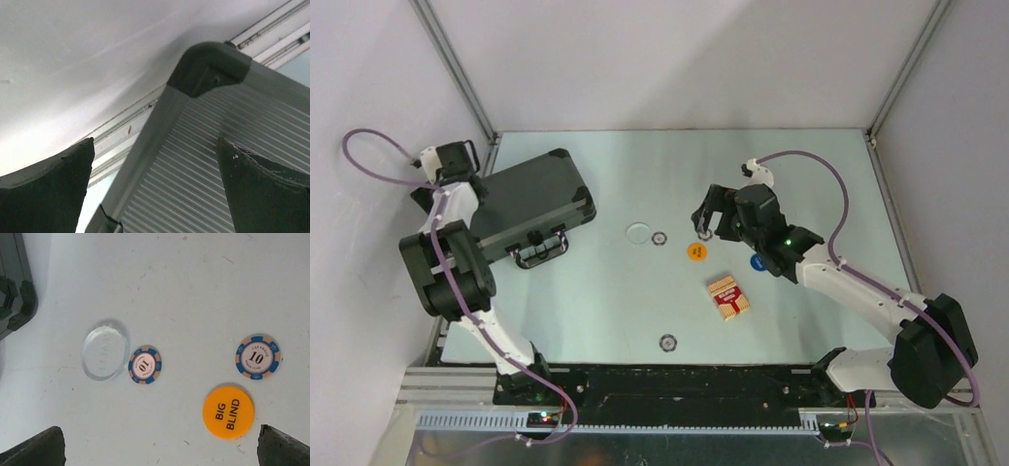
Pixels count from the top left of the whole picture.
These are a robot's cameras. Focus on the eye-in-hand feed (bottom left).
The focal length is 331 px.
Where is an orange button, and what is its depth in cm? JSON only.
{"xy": [228, 411], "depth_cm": 30.9}
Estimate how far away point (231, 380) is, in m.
0.31
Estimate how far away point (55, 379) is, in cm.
41.7
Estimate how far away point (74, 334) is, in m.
0.41
